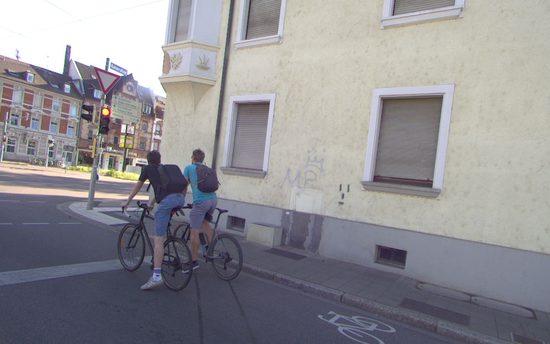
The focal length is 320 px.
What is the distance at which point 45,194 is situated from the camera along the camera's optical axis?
42.7 ft

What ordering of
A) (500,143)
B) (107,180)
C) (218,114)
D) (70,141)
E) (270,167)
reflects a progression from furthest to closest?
1. (70,141)
2. (107,180)
3. (218,114)
4. (270,167)
5. (500,143)

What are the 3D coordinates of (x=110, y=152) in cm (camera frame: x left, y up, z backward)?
(2932, 331, -5877)

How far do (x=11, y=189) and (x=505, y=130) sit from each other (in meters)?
16.2

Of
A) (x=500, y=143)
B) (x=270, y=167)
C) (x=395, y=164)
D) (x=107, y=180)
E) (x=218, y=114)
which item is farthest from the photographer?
(x=107, y=180)

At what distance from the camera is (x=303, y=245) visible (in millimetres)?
7306

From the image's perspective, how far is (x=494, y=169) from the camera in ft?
18.2

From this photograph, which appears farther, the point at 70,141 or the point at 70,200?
the point at 70,141

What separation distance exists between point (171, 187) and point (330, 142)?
4.08 metres

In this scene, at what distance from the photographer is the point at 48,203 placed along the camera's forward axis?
1092 centimetres

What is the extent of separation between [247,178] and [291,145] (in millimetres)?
1482

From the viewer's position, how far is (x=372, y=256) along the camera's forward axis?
6452 mm

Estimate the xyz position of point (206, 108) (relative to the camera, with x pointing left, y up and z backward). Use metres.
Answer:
(1.96, 1.77, -9.52)

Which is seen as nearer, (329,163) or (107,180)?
(329,163)

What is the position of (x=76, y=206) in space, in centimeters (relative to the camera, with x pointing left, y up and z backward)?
(662, -111, -1096)

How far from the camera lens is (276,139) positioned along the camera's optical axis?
26.6ft

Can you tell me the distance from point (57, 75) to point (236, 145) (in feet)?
204

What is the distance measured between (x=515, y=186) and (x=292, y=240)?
447cm

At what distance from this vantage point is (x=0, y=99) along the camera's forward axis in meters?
47.3

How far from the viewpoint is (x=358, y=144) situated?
6925 millimetres

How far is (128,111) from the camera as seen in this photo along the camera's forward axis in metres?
11.1

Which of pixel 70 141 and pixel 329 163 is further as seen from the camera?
pixel 70 141

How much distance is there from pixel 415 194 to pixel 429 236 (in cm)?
80
